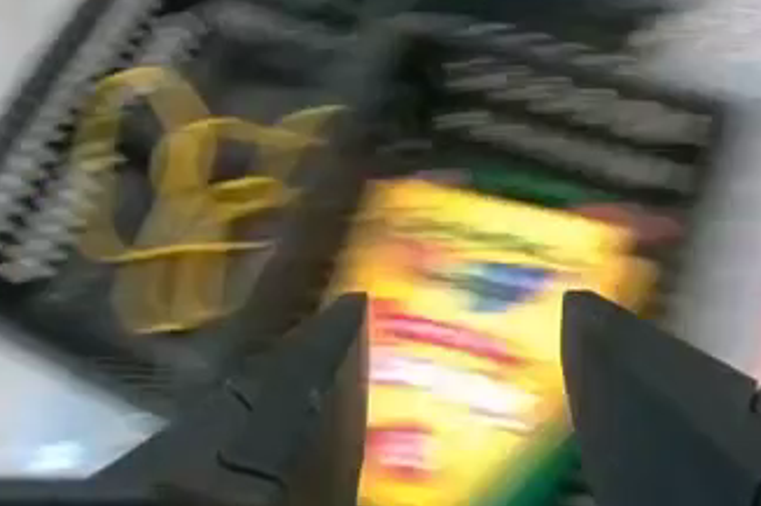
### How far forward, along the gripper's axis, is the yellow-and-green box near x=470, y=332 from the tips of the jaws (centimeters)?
About 8.9 cm

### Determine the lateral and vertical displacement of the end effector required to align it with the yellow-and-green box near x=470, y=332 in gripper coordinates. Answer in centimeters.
Right: 0.9 cm, down: 5.5 cm

